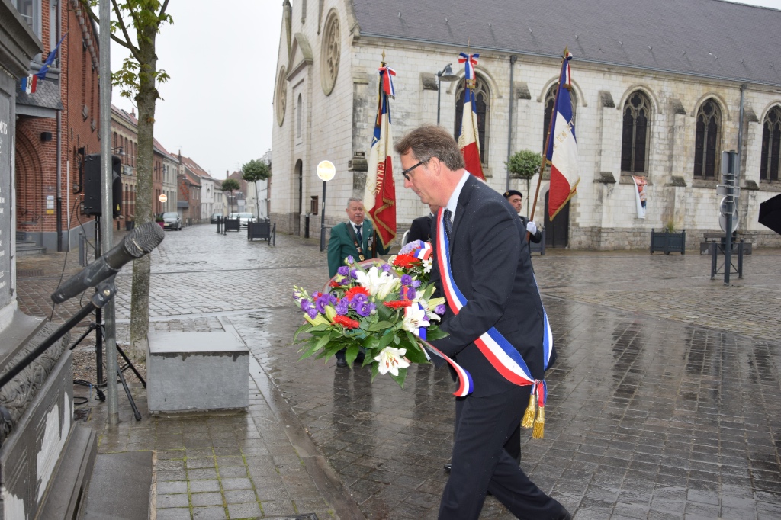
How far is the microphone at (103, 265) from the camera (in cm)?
218.6
